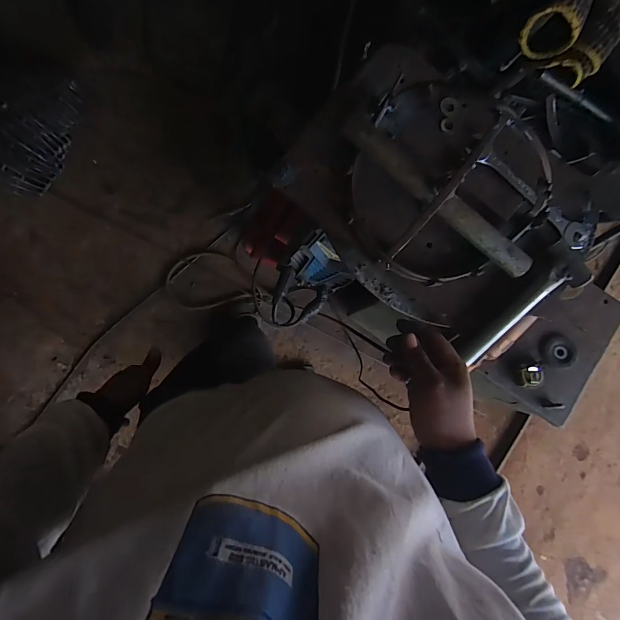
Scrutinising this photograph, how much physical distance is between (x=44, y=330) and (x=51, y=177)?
0.498 metres

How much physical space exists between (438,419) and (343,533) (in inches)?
7.43

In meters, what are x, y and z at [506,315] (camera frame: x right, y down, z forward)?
(0.258, 0.007, 0.497)

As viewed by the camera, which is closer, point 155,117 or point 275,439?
point 275,439

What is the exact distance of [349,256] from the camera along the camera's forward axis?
50.2 centimetres

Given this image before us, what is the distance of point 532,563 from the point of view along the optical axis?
33.4cm

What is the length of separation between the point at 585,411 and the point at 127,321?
1.617 metres

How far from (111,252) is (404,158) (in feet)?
3.646

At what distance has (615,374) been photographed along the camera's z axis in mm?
1364

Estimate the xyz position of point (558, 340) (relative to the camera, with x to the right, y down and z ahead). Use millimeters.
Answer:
(534, 66, 812)

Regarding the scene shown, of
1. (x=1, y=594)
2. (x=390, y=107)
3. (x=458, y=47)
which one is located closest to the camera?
(x=1, y=594)

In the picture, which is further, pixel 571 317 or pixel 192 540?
pixel 571 317

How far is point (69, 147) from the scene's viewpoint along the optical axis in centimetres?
123.2

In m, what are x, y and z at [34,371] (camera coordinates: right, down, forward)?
(-0.847, 0.189, 1.161)

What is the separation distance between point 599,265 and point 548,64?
118.6cm

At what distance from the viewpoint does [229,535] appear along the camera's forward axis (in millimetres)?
178

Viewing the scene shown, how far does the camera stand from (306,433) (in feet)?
0.921

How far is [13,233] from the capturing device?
1.201 m

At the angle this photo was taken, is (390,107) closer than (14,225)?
Yes

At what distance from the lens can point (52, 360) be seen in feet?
3.836

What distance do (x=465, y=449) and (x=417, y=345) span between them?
107 mm

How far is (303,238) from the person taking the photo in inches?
33.27

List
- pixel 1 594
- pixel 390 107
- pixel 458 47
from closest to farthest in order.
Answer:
1. pixel 1 594
2. pixel 390 107
3. pixel 458 47
